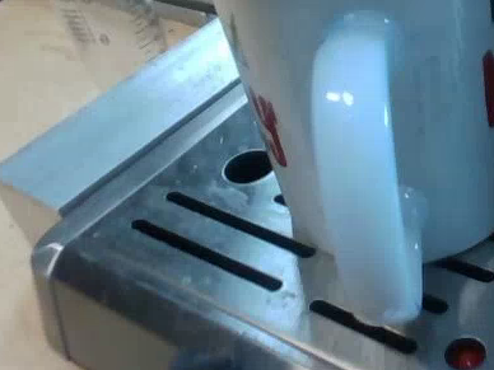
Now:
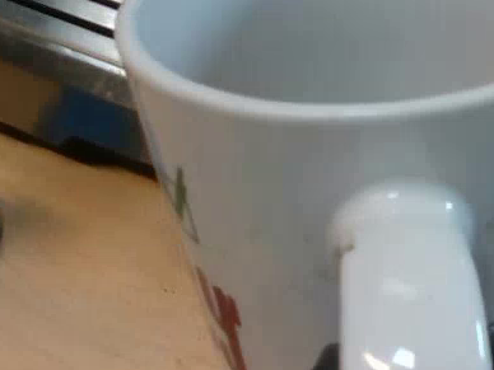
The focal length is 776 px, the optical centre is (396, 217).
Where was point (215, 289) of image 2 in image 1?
moved
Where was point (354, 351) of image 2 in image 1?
moved
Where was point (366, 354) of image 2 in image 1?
moved
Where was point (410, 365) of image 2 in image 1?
moved
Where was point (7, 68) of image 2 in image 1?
[120, 317]
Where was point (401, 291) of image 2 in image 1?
moved
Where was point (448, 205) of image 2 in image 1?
moved
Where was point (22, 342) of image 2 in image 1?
out of view
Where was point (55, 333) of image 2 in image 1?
out of view
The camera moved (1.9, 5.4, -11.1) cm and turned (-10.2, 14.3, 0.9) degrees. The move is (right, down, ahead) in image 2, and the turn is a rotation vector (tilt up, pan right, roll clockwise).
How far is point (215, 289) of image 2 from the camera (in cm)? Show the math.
In image 1: it moved, so can't triangulate
Estimated depth ≈ 12.8 cm
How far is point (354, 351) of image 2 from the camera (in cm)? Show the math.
In image 1: it moved, so can't triangulate
Estimated depth ≈ 8.2 cm
